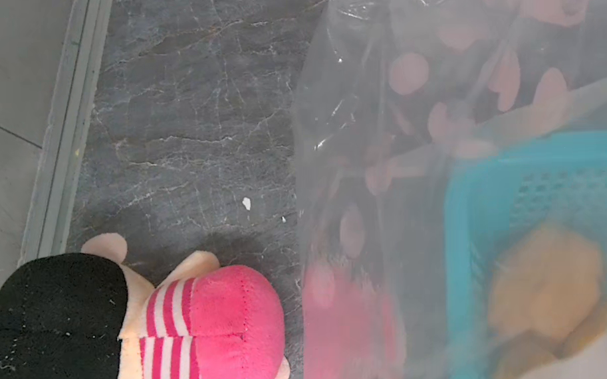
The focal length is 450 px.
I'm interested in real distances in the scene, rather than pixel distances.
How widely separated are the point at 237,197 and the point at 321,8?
6.96 inches

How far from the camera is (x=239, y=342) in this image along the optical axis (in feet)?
0.978

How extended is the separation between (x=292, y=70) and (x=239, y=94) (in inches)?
2.00

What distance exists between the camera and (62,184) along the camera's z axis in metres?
0.460

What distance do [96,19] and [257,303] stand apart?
1.075 ft

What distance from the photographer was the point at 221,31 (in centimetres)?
44.3

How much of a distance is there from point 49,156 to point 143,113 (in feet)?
0.386

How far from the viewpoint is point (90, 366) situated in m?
0.303

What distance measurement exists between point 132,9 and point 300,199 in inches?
9.60

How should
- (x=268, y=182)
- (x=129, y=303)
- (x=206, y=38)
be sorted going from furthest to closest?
1. (x=206, y=38)
2. (x=268, y=182)
3. (x=129, y=303)

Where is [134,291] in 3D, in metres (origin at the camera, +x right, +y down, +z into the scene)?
(-0.108, 0.066, 0.326)

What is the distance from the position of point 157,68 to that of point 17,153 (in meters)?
0.155

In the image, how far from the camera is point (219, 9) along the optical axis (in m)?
0.451

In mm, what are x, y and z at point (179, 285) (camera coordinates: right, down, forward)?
(-78, 61, 316)

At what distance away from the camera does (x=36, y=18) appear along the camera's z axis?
1.675ft

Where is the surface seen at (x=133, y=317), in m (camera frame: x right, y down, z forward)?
(-0.105, 0.079, 0.312)

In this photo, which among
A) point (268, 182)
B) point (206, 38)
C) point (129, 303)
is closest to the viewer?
point (129, 303)

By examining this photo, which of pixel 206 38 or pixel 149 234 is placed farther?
pixel 206 38

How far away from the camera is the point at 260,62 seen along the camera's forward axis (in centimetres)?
42.2

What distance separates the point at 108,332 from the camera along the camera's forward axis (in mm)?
307

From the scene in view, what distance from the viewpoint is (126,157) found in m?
0.430

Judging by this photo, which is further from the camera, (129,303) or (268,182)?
(268,182)
